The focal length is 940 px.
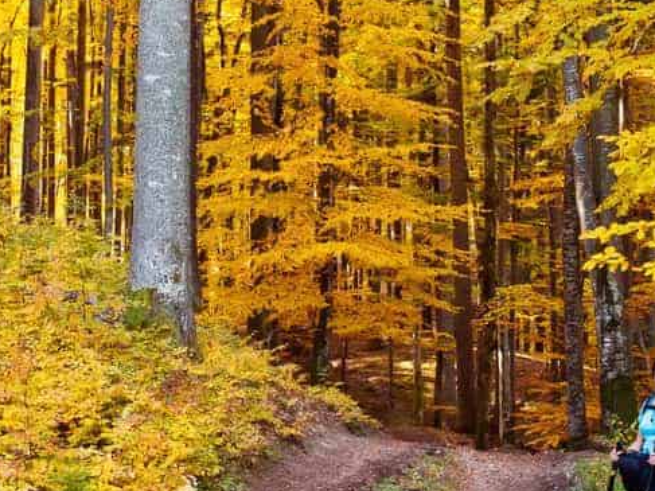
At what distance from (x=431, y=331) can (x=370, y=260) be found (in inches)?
671

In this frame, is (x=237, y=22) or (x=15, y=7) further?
(x=15, y=7)

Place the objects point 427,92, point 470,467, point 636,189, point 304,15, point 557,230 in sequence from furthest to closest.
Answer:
point 557,230 > point 427,92 > point 304,15 > point 470,467 > point 636,189

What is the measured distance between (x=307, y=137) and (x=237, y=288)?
378 cm

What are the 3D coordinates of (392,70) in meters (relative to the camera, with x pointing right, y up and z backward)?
(1.85, 5.08, -27.42)

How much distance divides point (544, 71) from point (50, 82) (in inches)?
714

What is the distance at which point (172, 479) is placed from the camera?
7.70 meters

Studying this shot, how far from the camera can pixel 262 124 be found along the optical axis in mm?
19927

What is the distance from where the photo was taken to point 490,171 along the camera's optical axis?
2452 cm

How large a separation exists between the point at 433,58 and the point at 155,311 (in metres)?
11.0

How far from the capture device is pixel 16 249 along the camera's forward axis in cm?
1419

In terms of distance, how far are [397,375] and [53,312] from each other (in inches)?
1017

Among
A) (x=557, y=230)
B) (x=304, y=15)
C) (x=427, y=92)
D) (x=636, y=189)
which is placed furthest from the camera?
(x=557, y=230)

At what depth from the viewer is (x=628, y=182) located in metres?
9.50

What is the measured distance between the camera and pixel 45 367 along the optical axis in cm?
823

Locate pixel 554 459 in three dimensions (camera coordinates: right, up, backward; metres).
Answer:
(3.97, -3.76, -16.89)

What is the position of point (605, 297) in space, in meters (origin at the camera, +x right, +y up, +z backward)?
(4.79, -0.91, -16.66)

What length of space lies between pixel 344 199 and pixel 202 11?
22.6 ft

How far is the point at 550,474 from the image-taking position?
14.5m

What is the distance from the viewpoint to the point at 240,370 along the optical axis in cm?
1308

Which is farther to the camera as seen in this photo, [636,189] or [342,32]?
[342,32]

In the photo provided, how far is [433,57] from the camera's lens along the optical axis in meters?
19.6

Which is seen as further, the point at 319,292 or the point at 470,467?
the point at 319,292
